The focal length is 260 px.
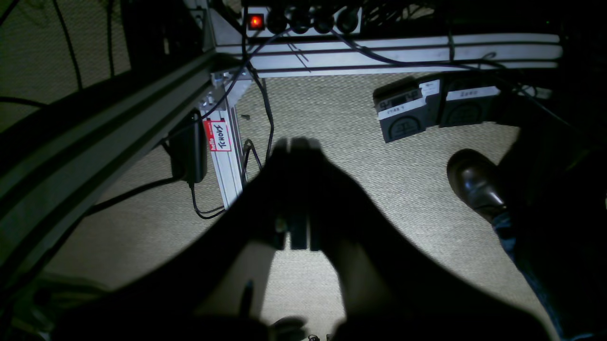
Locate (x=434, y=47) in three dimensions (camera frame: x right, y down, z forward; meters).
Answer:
(0.170, -0.161, 0.338)

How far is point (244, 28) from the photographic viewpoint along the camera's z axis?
328mm

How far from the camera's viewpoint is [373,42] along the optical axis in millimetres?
339

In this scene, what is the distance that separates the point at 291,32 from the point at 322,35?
0.040 metres

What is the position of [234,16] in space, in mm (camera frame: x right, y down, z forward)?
(-89, -196, 329)

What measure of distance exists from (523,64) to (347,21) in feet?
0.803

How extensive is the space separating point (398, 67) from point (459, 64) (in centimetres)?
8.2

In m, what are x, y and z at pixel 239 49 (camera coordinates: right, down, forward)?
(-0.085, -0.161, 0.342)

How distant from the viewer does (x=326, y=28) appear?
0.330 metres

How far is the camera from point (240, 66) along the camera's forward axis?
1.137 ft

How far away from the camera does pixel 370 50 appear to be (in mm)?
344

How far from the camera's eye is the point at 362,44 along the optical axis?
1.115 ft

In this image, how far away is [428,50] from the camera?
1.118 ft

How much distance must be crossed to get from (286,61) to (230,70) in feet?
0.249

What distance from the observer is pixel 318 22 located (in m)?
0.327

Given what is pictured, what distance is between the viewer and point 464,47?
336 mm

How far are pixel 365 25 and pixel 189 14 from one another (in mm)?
217

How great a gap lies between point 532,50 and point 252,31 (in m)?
0.366
